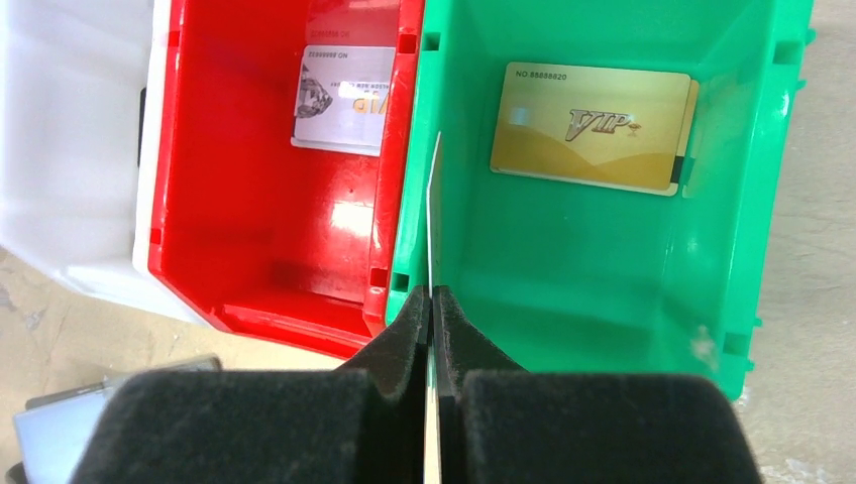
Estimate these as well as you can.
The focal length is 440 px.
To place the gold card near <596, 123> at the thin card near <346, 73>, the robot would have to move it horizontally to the left in the image.
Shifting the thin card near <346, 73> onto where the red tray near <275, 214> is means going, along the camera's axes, 1.8 inches to the left, 3.1 inches down and 0.6 inches forward.
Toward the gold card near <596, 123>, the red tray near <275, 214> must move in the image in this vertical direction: up.
